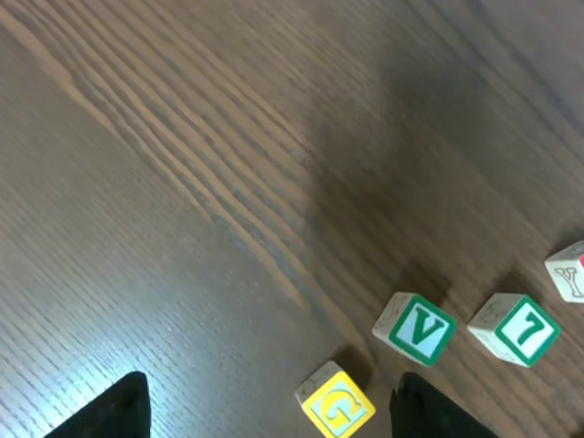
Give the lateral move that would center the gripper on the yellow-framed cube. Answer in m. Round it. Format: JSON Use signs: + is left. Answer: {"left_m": -0.04}
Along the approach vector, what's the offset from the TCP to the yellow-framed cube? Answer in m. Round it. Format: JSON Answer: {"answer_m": 0.10}
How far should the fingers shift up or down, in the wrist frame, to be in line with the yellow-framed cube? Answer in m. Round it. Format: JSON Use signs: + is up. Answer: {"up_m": -0.11}
